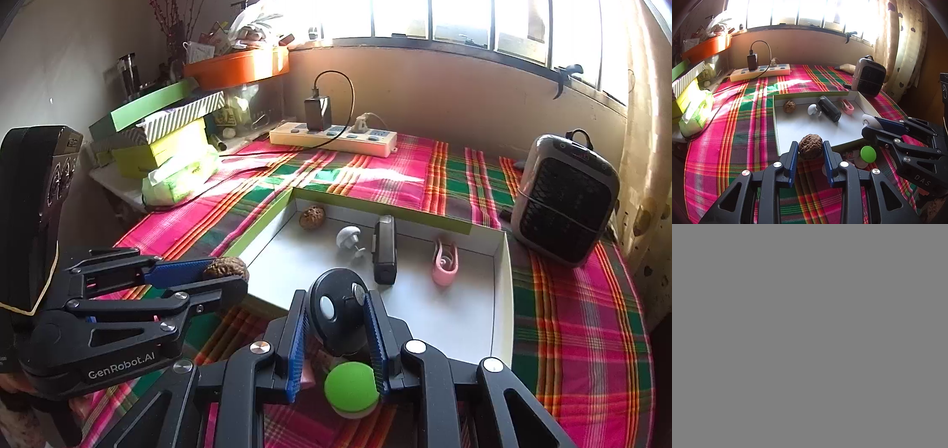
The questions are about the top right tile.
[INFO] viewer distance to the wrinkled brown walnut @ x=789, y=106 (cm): 22.2
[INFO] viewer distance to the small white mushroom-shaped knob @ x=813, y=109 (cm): 22.6
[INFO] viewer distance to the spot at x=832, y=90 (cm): 34.0
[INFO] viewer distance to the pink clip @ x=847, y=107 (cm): 25.3
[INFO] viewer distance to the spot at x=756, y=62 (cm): 33.4
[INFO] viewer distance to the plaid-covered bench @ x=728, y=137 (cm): 16.9
